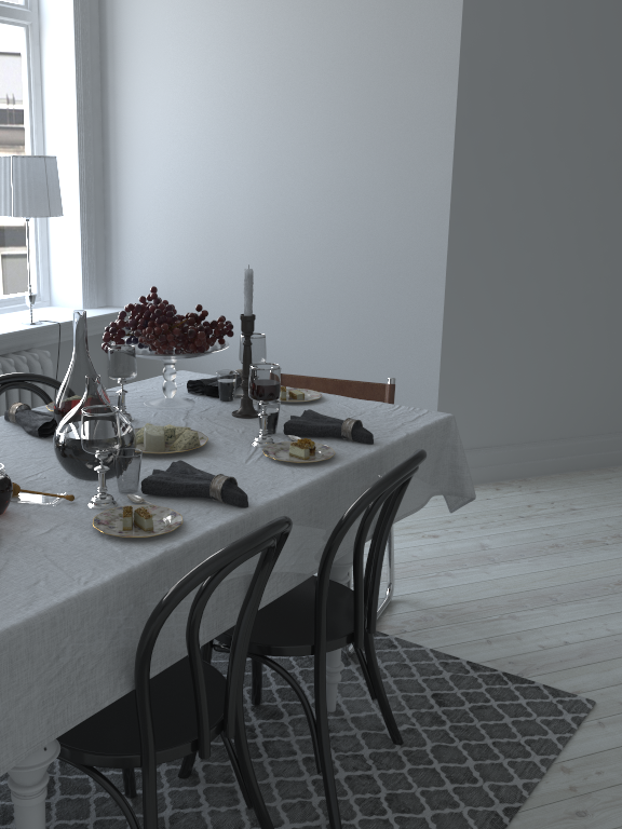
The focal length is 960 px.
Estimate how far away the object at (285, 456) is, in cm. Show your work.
Opposite edges: (264, 448), (334, 456)
Actual size ≈ 17.9 cm
Size in pixels = √((334 - 264)² + (456 - 448)²) = 70 px
Distance = focal length · actual size / size in pixels = 960 · 17.9 / 70 = 245.5 cm
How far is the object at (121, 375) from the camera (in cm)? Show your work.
Opposite edges: (124, 344), (127, 419)
Actual size ≈ 21.5 cm
Size in pixels = √((127 - 124)² + (419 - 344)²) = 75 px
Distance = focal length · actual size / size in pixels = 960 · 21.5 / 75 = 275.2 cm
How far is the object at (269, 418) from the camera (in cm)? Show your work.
Opposite edges: (268, 401), (269, 436)
Actual size ≈ 9.7 cm
Size in pixels = √((269 - 268)² + (436 - 401)²) = 35 px
Distance = focal length · actual size / size in pixels = 960 · 9.7 / 35 = 266.1 cm
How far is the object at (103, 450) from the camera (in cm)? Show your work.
Opposite edges: (98, 405), (104, 508)
Actual size ≈ 22.0 cm
Size in pixels = √((104 - 98)² + (508 - 405)²) = 103 px
Distance = focal length · actual size / size in pixels = 960 · 22.0 / 103 = 205.0 cm
